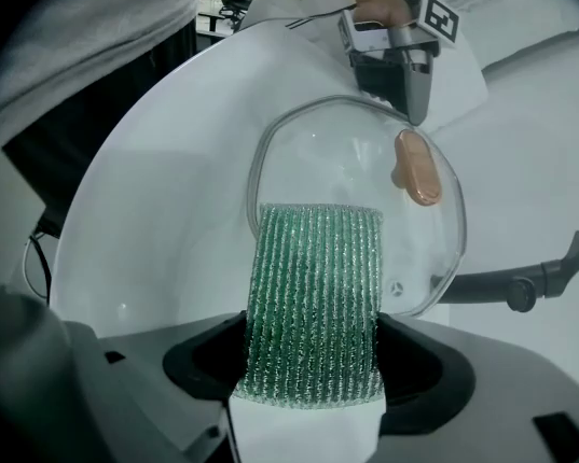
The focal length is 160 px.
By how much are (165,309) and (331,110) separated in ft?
1.090

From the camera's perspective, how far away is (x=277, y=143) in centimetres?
20.0

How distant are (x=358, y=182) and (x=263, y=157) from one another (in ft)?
0.461

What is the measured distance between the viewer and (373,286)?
0.259ft

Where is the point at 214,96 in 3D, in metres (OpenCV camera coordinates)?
(-0.099, -0.168, 0.164)

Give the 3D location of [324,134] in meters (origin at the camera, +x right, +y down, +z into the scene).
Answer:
(0.046, -0.139, 0.208)

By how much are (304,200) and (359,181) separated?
0.307ft

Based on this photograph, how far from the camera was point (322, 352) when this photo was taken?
0.070m

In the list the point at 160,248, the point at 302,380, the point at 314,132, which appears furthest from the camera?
the point at 314,132

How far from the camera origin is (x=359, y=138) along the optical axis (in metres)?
0.217

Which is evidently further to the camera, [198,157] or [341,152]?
[341,152]

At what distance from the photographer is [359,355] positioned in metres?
0.066

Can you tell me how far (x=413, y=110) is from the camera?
15.7 centimetres

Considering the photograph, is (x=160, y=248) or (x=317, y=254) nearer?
(x=317, y=254)

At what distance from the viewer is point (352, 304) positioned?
0.077m

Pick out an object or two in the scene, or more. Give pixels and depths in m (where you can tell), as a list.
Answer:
- lid [330, 164]: 0.217 m
- knob [416, 166]

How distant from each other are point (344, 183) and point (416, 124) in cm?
14.7

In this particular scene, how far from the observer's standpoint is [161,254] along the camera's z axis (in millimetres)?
148
